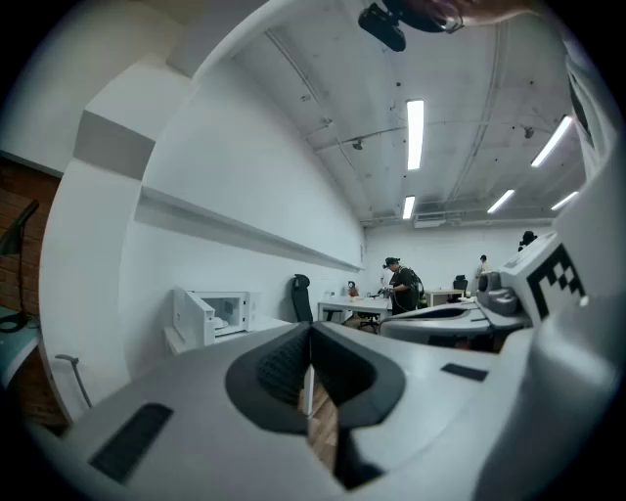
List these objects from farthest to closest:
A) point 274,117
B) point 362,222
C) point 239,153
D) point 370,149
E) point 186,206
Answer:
point 362,222, point 370,149, point 274,117, point 239,153, point 186,206

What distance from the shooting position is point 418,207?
3742mm

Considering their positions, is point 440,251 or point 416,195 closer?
point 416,195

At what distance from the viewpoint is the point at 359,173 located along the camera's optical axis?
2.656 meters

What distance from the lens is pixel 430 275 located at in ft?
12.890

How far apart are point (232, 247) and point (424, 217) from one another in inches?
201.97

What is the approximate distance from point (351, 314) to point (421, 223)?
3.520m

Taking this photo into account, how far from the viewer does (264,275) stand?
1.325 metres

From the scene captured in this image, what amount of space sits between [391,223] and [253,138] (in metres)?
5.087

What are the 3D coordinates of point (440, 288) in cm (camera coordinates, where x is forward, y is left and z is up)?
(369.4, -400.6, -124.2)

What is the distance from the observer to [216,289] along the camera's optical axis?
0.912 metres

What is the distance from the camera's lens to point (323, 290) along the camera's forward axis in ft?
7.672

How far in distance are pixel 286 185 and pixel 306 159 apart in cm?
77.4

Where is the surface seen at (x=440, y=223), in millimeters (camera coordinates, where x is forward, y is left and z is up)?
(3747, -4008, 789)

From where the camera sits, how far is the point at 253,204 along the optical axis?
3.500 ft

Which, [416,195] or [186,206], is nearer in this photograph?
[186,206]

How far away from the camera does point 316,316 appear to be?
209.6 centimetres

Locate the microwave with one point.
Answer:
[217, 313]
